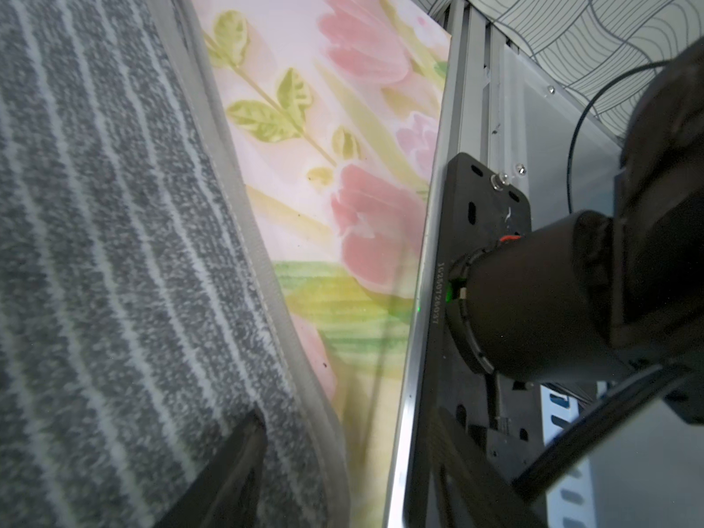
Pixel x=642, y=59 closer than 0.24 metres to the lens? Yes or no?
no
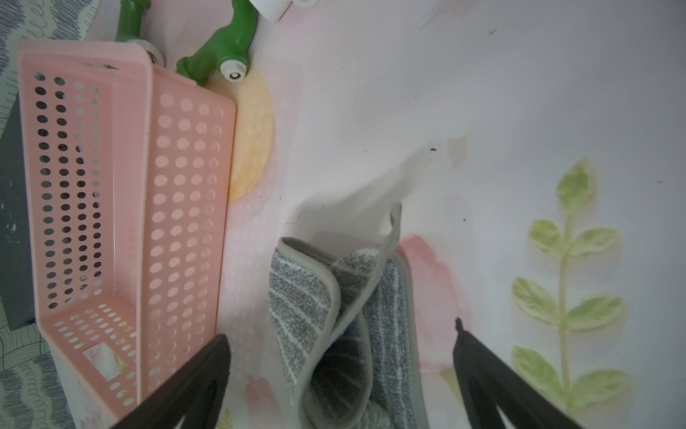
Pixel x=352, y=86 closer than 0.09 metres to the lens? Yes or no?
no
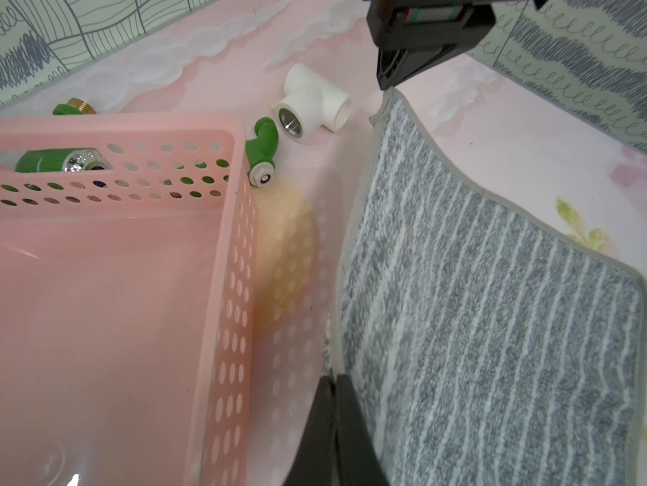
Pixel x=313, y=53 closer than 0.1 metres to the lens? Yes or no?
no
